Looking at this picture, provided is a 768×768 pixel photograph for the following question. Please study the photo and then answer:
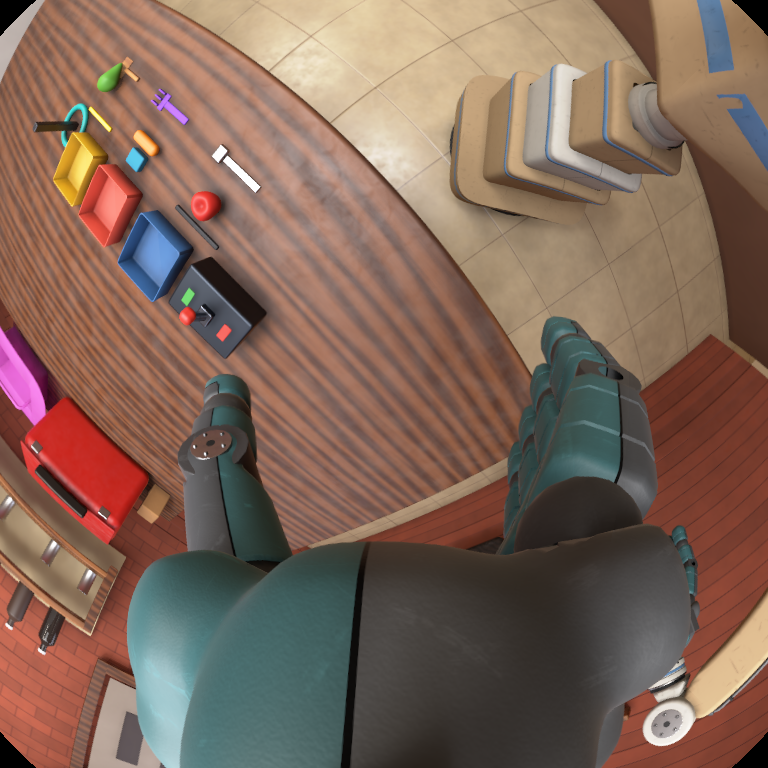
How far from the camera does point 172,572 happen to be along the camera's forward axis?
0.038 m

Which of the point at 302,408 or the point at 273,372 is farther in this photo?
the point at 302,408

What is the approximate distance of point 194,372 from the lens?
0.620 m

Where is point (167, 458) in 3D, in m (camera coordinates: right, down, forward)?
(-0.682, 0.235, 0.801)

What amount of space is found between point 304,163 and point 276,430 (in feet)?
1.837

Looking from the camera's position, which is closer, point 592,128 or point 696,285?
point 592,128

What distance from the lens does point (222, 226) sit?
451 millimetres

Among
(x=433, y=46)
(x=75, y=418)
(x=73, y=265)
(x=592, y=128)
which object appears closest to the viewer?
(x=592, y=128)

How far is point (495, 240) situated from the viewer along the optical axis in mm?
1135

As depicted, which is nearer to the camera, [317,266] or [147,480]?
[317,266]

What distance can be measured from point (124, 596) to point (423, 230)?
2306 millimetres

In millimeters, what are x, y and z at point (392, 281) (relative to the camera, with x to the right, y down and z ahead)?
(14, -171, 502)

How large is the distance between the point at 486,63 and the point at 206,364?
1.454 meters

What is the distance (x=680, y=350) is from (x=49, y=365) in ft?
10.077

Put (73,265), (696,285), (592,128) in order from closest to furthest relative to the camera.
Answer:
(592,128)
(73,265)
(696,285)

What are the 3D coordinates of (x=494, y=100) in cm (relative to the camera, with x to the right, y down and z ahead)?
(34.2, -87.9, 64.1)

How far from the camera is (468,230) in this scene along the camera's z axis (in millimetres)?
1123

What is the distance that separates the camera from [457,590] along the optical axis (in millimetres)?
26

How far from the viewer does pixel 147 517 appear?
1.097 m

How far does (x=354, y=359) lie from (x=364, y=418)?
0.142 metres

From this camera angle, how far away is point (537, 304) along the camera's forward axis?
1267 mm

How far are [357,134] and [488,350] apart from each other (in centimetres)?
101.6

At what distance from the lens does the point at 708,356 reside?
1.161 metres
